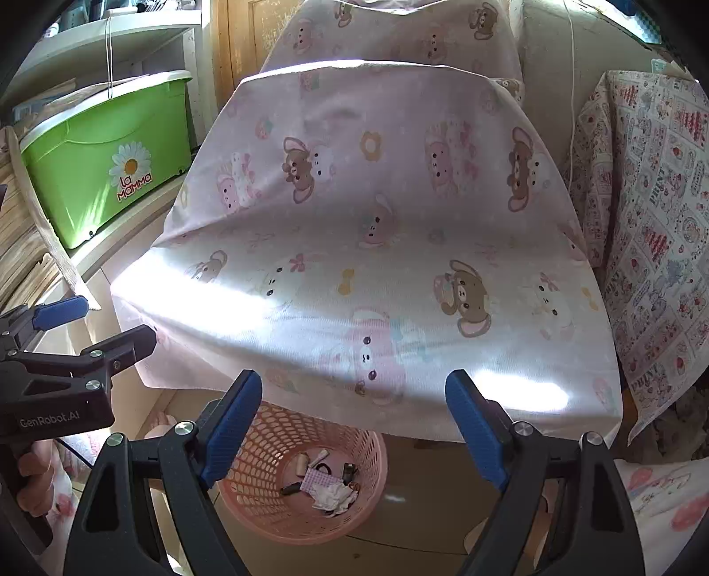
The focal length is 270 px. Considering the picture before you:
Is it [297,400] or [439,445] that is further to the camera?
[439,445]

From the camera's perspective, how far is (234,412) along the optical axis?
0.083m

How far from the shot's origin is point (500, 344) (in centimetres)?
18.7

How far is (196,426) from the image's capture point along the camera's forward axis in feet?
0.227

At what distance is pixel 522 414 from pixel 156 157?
2.447ft

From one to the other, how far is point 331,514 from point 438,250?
492 mm

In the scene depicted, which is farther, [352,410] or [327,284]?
[327,284]

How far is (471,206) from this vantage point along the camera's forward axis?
11.13 inches

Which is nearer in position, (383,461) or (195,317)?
(195,317)

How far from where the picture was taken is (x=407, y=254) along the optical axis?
274mm

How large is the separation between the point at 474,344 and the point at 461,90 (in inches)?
9.85

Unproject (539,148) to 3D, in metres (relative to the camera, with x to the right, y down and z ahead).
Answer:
(0.212, -0.172, 0.221)

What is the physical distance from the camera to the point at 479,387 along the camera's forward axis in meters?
0.162

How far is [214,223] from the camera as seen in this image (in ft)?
1.065

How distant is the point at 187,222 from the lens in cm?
31.0

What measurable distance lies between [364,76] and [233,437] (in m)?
0.315

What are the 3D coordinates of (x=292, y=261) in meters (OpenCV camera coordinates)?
(-0.063, -0.038, 0.271)

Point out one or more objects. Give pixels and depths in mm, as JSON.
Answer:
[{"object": "trash", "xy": [330, 494], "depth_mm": 409}, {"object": "pink perforated basket", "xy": [283, 519], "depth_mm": 323}]
